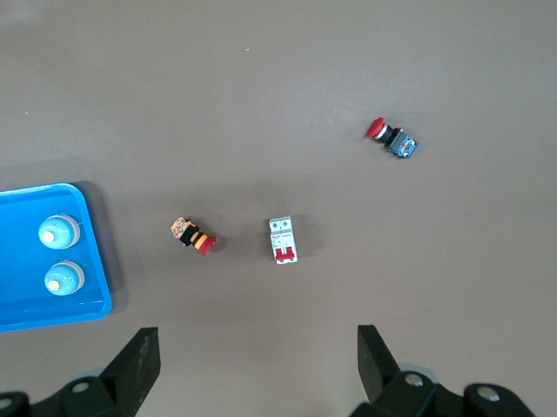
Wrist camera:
The distance between the camera and the surface at [51, 321] comes out to 63.4 cm.
The distance between the camera and the surface at [53, 203] comes out to 61.6 cm.
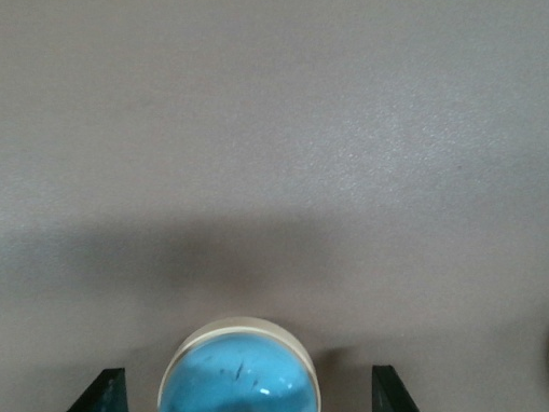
The distance between the camera and the surface at [138, 53] comes out to 16.9 cm.
The distance between the camera and the surface at [93, 392] comes out to 12.8 cm.
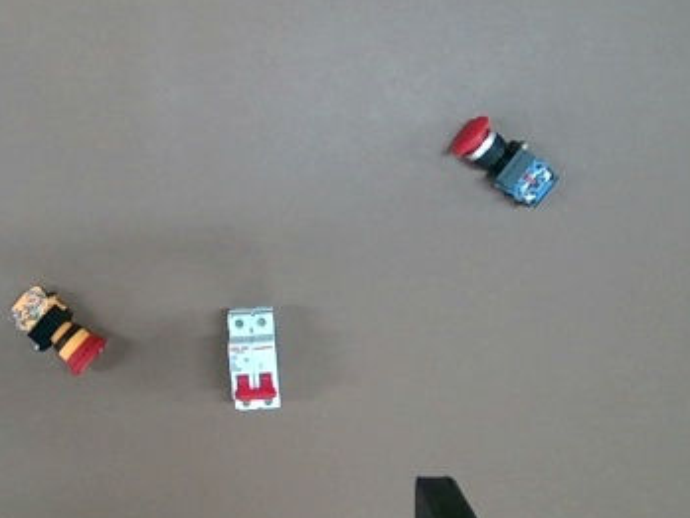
The distance between the camera and the surface at [86, 151] comes out to 60.5 cm.
The distance between the camera and the surface at [562, 4] comes out to 62.5 cm.
